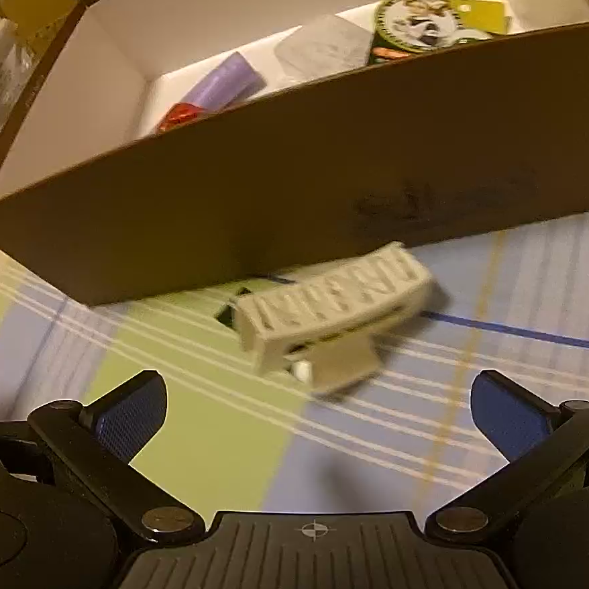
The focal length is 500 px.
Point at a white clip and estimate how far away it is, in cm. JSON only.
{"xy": [342, 320], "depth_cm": 20.7}
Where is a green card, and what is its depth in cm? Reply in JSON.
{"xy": [416, 22], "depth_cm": 31.4}
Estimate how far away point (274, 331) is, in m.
0.199
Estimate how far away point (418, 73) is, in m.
0.165
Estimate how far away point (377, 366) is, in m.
0.235
